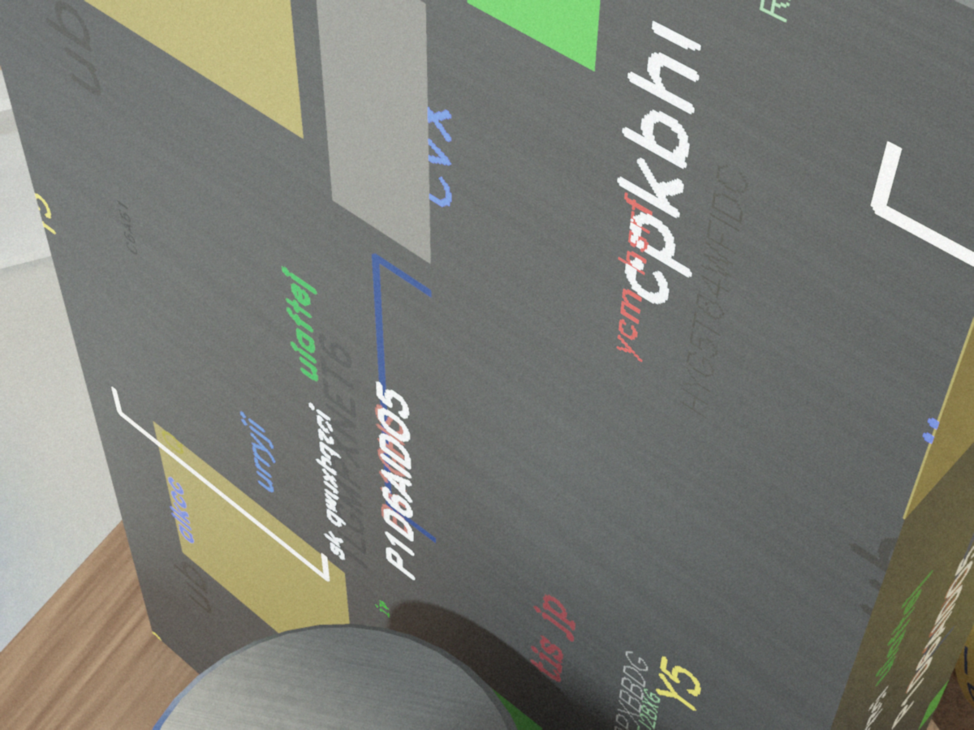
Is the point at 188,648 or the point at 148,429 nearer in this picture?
the point at 148,429

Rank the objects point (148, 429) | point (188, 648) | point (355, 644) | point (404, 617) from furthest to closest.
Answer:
point (188, 648) → point (148, 429) → point (404, 617) → point (355, 644)

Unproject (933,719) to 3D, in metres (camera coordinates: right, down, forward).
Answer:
(0.119, 0.094, 0.417)

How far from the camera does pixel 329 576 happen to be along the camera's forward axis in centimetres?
32.1

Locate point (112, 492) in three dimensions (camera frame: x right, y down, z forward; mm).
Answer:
(-323, 110, 1355)

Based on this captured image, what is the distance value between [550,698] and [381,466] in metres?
0.05

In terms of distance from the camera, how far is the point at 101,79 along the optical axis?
26.5 centimetres

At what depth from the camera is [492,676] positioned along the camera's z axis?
293 mm

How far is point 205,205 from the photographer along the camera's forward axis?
0.27m

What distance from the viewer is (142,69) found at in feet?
0.83

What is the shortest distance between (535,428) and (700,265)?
0.05 m

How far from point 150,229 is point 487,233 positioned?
0.10 meters

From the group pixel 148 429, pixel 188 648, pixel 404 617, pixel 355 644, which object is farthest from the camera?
pixel 188 648

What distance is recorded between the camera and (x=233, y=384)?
0.981ft

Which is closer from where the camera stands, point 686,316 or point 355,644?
point 686,316

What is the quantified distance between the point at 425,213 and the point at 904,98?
0.09 m

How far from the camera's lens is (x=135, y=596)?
44.3 cm

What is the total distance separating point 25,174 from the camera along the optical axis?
161.2cm

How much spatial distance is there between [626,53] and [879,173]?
0.03m

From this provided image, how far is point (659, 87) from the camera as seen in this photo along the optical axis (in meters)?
0.17

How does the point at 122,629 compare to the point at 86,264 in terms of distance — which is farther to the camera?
the point at 122,629

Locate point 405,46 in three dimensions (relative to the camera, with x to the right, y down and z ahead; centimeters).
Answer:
(-1.0, -4.1, 20.1)

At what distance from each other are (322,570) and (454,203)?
12.9cm
